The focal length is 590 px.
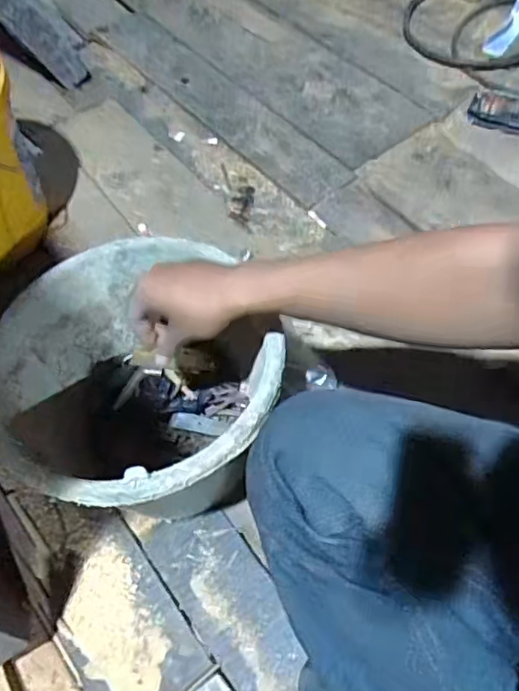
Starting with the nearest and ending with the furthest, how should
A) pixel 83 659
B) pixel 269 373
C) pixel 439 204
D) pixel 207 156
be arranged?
1. pixel 269 373
2. pixel 83 659
3. pixel 439 204
4. pixel 207 156

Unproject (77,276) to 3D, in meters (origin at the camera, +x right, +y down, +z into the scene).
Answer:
(-0.192, -0.073, 0.627)

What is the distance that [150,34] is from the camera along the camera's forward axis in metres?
1.17

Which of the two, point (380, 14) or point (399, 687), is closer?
point (399, 687)

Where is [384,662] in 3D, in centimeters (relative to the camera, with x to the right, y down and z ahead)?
(9.5, 24.0, 44.1)

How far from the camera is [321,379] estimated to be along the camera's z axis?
69.2 centimetres

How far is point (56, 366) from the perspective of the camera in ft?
2.12

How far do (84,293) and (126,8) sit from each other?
890mm

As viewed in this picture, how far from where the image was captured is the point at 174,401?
26.54 inches

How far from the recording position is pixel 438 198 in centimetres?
89.3

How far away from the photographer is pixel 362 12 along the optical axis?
3.787 feet

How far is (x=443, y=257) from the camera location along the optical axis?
407 mm

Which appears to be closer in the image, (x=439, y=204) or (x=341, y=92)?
(x=439, y=204)

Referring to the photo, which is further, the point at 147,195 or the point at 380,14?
the point at 380,14

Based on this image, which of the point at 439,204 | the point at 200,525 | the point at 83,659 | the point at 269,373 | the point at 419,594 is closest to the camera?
the point at 419,594

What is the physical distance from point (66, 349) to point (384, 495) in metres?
0.39

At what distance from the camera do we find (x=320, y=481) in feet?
1.42

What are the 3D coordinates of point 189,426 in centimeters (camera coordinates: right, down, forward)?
(-8.2, 9.4, 68.5)

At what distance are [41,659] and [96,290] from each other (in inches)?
14.87

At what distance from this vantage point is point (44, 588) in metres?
0.62

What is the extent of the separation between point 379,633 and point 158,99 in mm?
963

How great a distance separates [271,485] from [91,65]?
97.4 centimetres

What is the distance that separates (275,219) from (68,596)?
586 mm
